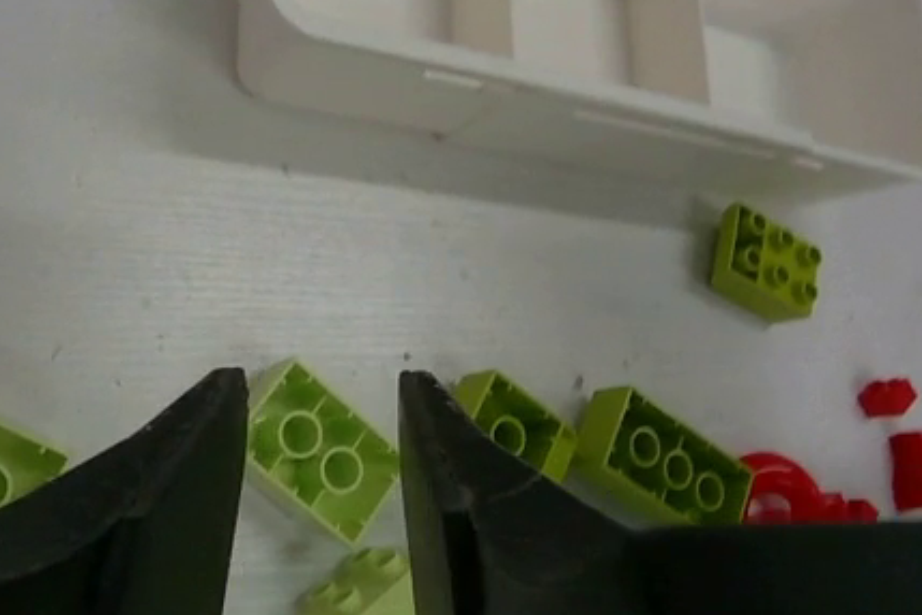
If the robot turns its camera a little to the right, does the lime-green lego @ x=764, y=274 move toward the middle of the view?
A) no
B) yes
Answer: B
Which side of the image centre is crowded by the green lego @ x=658, y=467, left or right?
A) left
B) right
Answer: B
As seen from the camera, a string stretched from the gripper to the lime-green lego @ x=764, y=274 would run in which direction, left or right?
A) left
B) right
Answer: B
Turn the image upside down: which of the lime-green lego @ x=764, y=274 or the green lego @ x=658, y=467 would now appear lower?
A) the lime-green lego
B) the green lego
Answer: A
